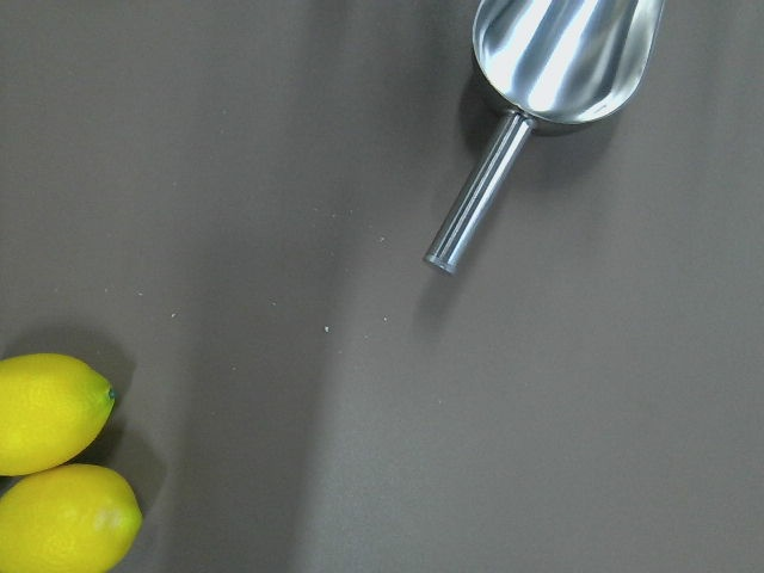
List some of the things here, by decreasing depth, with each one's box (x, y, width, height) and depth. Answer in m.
metal scoop: [425, 0, 239, 273]; 0.316 m
yellow lemon: [0, 353, 115, 122]; 0.302 m
yellow lemon: [0, 464, 142, 109]; 0.299 m

